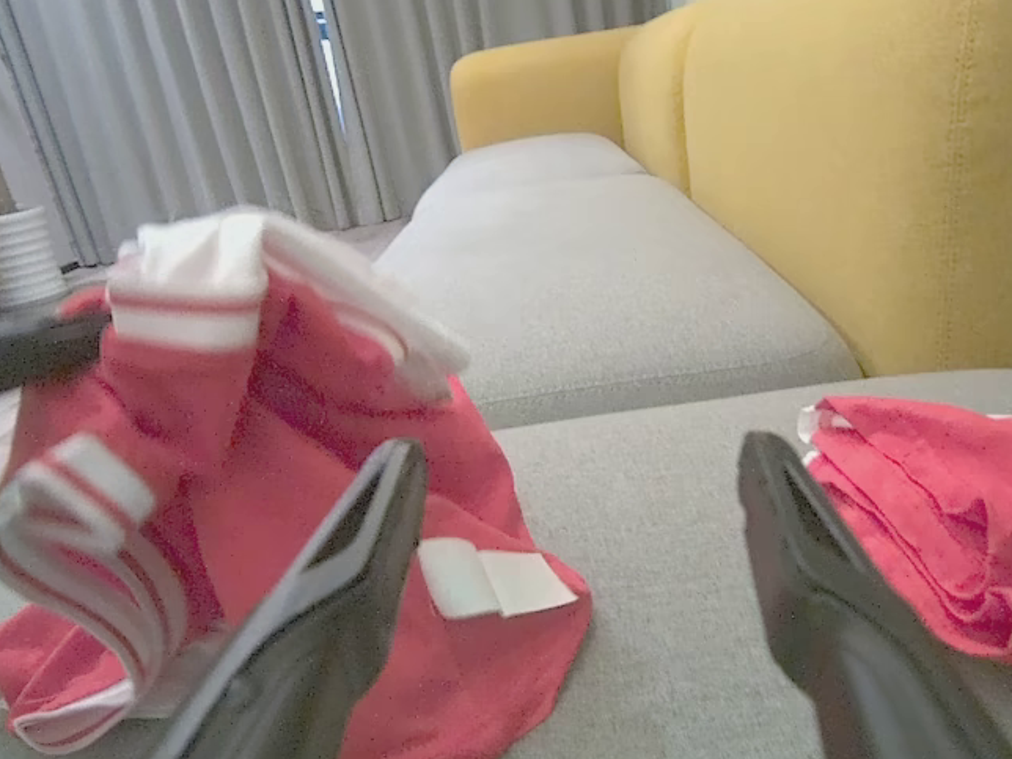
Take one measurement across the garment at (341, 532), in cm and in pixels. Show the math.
Real size ≈ 18.9 cm
Endpoints: (13, 445), (590, 599)
Size in the image = sqrt((590 - 13)^2 + (599 - 445)^2) = 597 px
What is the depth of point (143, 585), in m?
0.22
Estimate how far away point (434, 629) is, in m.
0.25
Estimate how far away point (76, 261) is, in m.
3.68
